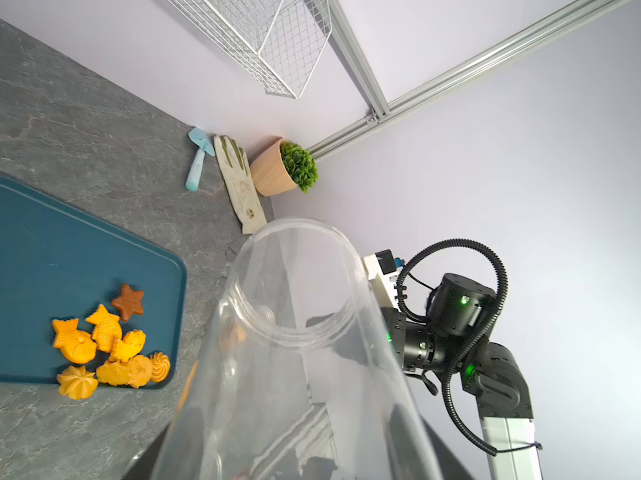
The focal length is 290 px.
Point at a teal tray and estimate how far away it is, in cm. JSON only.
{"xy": [3, 280], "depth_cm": 33.6}
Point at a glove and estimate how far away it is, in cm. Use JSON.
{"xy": [240, 185], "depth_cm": 78.2}
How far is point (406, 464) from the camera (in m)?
0.08
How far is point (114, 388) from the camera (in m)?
0.40
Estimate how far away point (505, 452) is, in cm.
35.4
